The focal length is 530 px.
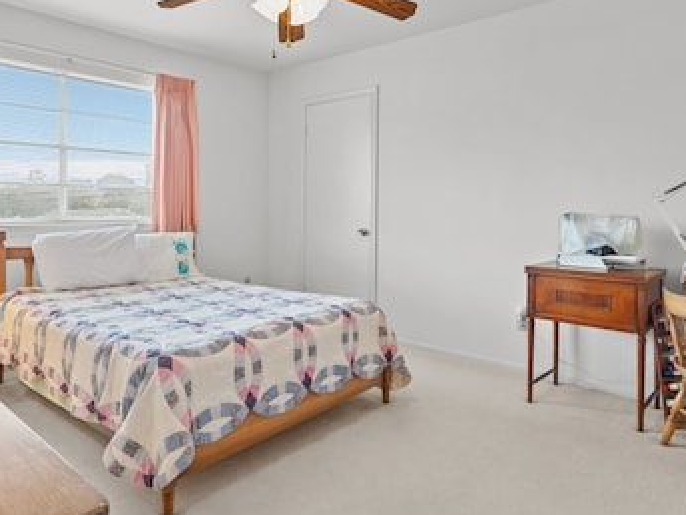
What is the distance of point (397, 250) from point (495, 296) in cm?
90

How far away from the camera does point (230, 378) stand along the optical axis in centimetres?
231

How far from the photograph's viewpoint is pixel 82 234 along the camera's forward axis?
11.6 feet

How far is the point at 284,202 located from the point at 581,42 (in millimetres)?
2970

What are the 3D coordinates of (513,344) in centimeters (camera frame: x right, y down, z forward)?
(118, 58, 383)

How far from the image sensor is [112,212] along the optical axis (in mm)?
4165

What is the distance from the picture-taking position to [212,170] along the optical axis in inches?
189

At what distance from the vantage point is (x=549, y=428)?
2.91 meters

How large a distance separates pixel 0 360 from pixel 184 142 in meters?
2.12

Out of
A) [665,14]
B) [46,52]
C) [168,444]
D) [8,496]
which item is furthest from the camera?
[46,52]

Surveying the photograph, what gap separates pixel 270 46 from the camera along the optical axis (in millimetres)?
4286

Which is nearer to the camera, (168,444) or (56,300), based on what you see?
(168,444)

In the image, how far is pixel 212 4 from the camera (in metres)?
3.36

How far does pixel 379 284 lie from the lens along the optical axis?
4.58m

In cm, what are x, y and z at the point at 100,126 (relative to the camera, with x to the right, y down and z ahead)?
(-190, -103, 404)

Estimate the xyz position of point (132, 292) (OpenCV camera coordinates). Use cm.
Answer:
(-135, 21, 342)

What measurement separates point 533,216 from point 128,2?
120 inches

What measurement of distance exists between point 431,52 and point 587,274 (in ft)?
6.83

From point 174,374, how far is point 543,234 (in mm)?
2565

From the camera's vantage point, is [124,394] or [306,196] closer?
[124,394]

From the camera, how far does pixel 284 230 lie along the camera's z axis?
525 cm

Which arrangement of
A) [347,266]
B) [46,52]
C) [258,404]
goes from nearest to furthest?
[258,404]
[46,52]
[347,266]

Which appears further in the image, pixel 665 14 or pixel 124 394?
pixel 665 14
